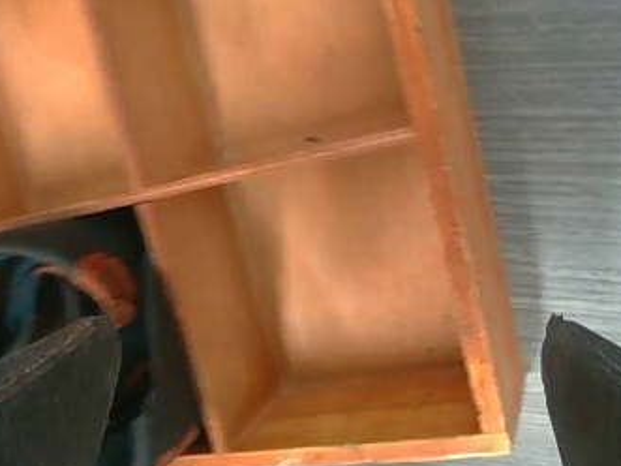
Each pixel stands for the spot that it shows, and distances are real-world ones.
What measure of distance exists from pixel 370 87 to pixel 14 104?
13.5 cm

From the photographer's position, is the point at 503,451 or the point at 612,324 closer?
the point at 503,451

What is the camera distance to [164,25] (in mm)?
239

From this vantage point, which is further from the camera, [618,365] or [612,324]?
[612,324]

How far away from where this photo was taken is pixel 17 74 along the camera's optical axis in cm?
27.1

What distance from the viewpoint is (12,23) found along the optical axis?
0.874 ft

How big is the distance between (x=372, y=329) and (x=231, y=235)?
5.8 centimetres

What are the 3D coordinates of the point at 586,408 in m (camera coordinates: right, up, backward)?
(0.047, -0.030, -0.122)

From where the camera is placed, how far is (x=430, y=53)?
0.598 feet

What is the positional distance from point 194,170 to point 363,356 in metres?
0.09

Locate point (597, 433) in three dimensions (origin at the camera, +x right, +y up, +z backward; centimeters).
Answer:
(4.7, -3.2, -11.7)

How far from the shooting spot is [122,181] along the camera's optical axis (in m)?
0.27

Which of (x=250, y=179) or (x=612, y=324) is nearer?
(x=612, y=324)

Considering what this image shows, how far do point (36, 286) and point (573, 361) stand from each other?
155mm

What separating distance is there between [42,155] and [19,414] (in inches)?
7.41

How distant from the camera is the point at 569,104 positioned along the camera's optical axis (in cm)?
21.1

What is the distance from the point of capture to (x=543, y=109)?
0.21m

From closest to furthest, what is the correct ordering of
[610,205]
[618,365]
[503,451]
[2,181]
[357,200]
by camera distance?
[618,365] → [503,451] → [610,205] → [357,200] → [2,181]

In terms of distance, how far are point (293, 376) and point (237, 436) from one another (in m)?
0.04

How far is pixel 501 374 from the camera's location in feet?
0.65

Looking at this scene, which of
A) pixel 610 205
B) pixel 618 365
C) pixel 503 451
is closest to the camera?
pixel 618 365

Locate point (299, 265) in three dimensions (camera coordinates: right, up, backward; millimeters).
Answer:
(-4, -11, -254)

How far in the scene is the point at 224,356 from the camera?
0.24 metres
